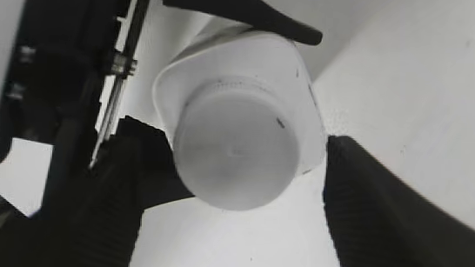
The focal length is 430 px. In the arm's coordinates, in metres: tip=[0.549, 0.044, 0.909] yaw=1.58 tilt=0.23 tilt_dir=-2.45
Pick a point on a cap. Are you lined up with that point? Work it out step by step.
Cap: pixel (234, 147)
Spot straight below the gripper: (237, 158)
Offset right in the picture ≈ -0.001 m
Offset up in the picture ≈ 0.003 m
Picture right, in the arm's axes = (cos(yaw), sin(yaw)) = (cos(1.58), sin(1.58)) = (-0.009, 1.000)
Picture up, in the arm's axes = (-sin(yaw), cos(yaw)) = (-1.000, -0.009)
Move = offset right × picture right + offset up × picture up = -0.001 × (-0.009, 1.000) + 0.003 × (-1.000, -0.009) = (-0.003, -0.001) m
Goal = tip + move = (0.549, 0.044) + (-0.003, -0.001) = (0.546, 0.043) m
Distance to move = √((-0.003)² + (-0.001)²) = 0.003 m
Lined up (within 0.02 m)? 0.003 < 0.02, so yes
